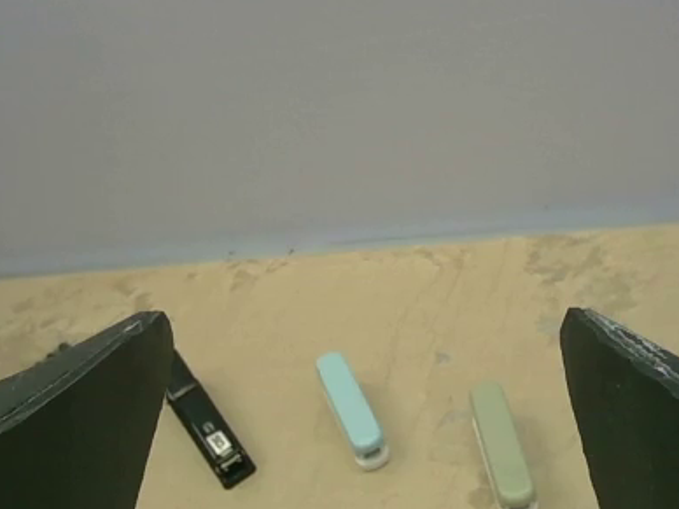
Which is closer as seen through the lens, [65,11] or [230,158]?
[65,11]

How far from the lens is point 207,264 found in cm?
87.2

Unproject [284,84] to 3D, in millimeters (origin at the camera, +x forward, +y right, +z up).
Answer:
(746, -59, 184)

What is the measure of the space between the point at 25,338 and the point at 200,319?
0.227 m

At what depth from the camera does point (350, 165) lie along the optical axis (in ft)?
2.614

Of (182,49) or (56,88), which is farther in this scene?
(56,88)

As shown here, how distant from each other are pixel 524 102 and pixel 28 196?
63.7 cm

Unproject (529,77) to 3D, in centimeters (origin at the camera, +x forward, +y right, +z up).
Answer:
(69.4, 19.5, 18.1)

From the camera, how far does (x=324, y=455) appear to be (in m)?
0.606

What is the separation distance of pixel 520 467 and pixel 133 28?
1.896ft

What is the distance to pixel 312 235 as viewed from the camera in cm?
87.1

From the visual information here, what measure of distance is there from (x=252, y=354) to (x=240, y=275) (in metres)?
0.140

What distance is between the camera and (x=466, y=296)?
2.360 ft

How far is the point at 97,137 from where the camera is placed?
0.832 m

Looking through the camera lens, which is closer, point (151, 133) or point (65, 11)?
point (65, 11)

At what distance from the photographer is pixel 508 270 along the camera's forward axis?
73.7 cm

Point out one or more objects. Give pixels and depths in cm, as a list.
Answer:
- black stapler (210,434): 60.3 cm

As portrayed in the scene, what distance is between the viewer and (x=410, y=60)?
0.704 meters
